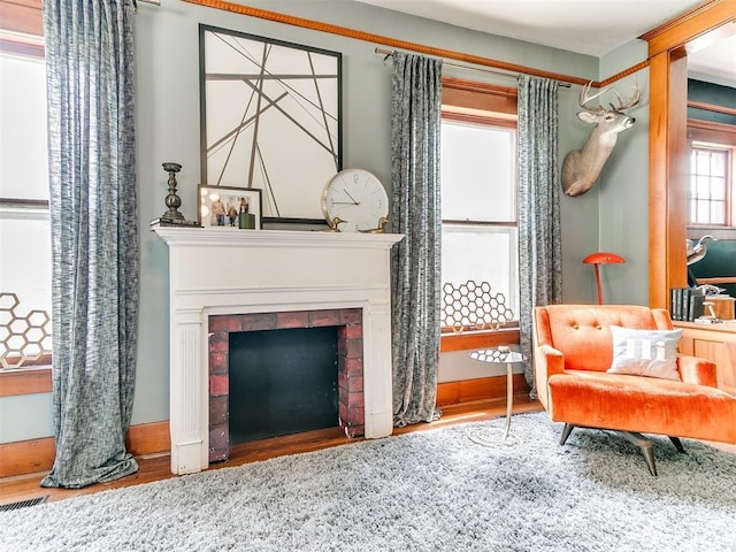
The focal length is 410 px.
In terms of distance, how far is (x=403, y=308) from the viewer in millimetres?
3006

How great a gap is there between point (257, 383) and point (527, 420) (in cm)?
193

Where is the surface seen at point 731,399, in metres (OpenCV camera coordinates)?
(1.83, 0.62, 2.08)

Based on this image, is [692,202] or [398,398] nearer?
[398,398]

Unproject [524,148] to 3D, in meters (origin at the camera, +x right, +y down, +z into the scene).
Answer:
(1.32, -1.07, 3.47)

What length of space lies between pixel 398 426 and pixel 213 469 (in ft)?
4.12

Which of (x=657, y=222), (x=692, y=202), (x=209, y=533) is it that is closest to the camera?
(x=209, y=533)

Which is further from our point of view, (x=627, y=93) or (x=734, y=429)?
(x=627, y=93)

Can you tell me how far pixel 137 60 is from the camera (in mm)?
2451

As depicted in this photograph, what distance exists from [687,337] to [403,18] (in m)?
3.24

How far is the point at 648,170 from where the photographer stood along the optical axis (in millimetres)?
3434

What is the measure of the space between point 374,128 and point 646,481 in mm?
2699

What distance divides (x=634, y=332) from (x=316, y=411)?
2.14 meters

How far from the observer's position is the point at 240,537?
5.55 feet

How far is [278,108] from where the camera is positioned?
2744 mm

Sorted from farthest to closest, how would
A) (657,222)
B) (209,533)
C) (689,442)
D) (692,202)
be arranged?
(692,202), (657,222), (689,442), (209,533)

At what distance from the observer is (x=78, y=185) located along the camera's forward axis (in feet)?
7.39

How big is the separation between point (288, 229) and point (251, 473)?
1.49m

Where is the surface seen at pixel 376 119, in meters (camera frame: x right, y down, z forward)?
(0.06, -1.15, 3.03)

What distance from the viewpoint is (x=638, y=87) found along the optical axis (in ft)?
11.1

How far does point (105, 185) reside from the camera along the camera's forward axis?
2.30 metres

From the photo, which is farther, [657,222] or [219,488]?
[657,222]

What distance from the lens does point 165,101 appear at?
2512mm
